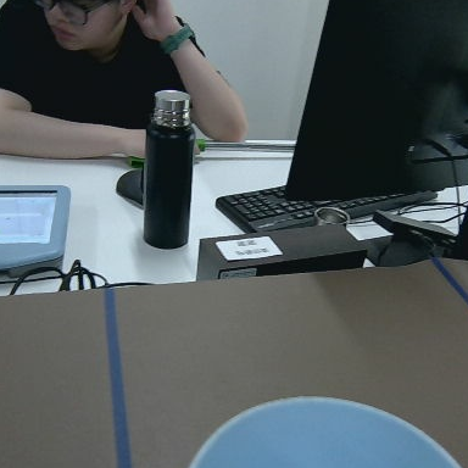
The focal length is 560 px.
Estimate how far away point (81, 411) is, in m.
0.449
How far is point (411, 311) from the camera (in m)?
0.621
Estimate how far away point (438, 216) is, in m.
1.073
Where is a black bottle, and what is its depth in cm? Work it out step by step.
Position in the image: (168, 132)
Edge pixels: (163, 248), (173, 91)
Size in pixels = √((173 − 163)² + (248 − 91)²) = 157 px
True size ≈ 23.2 cm
Distance from the camera = focal length × true size / size in pixels = 560 × 23.2 / 157 = 82.8 cm
